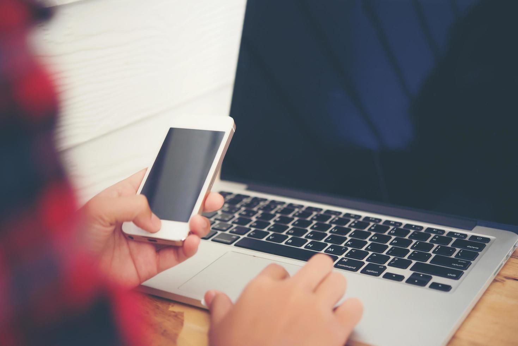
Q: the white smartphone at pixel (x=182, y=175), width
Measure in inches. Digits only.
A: 2.0
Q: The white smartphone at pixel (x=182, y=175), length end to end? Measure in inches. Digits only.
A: 4.6
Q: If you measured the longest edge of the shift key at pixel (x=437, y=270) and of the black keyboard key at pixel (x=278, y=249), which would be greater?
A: black keyboard key
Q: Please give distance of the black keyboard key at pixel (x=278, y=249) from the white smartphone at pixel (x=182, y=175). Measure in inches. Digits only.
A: 4.2
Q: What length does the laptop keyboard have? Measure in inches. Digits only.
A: 9.5
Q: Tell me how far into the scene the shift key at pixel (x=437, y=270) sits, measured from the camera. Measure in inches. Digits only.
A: 20.0
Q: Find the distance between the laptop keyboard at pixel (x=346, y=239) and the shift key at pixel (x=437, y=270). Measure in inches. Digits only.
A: 3.5
